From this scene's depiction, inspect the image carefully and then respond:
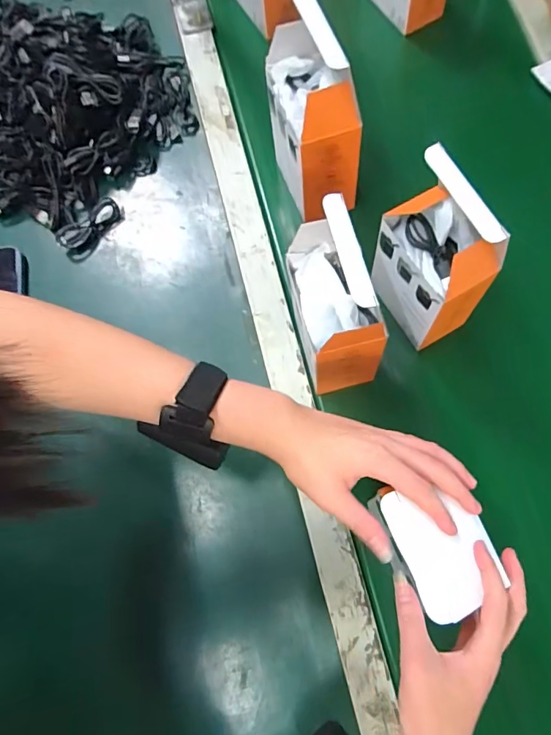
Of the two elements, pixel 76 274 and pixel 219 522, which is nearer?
pixel 219 522

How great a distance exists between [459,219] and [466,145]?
282 millimetres

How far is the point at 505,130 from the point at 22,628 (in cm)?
80.5

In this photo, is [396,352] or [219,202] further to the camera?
[219,202]

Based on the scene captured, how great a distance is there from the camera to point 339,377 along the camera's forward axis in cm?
43.6

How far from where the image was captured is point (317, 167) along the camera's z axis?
47.9 centimetres

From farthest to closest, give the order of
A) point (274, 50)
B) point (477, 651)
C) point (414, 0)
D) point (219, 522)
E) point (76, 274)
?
point (414, 0) > point (76, 274) > point (274, 50) > point (219, 522) > point (477, 651)

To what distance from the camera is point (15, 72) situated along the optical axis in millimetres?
569

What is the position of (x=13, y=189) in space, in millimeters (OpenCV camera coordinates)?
(-273, -182, 576)

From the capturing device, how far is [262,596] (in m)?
0.448

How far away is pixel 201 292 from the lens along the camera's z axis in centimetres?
52.9

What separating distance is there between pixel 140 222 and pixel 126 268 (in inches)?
2.31

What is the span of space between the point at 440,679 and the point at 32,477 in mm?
431

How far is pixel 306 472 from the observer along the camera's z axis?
0.313 m

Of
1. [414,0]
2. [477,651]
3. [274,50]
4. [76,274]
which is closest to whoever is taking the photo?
[477,651]

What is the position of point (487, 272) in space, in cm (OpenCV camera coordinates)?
(18.5, -7.5, 37.7)

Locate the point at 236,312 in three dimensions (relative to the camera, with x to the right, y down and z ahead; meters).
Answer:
(-0.033, -0.050, 0.515)

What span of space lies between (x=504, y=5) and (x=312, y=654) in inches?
33.58

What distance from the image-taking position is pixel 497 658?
25.7cm

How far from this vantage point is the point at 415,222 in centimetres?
40.1

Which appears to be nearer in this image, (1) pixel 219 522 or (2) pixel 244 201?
(1) pixel 219 522

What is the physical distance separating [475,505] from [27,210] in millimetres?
561

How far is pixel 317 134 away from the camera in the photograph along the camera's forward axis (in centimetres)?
45.2
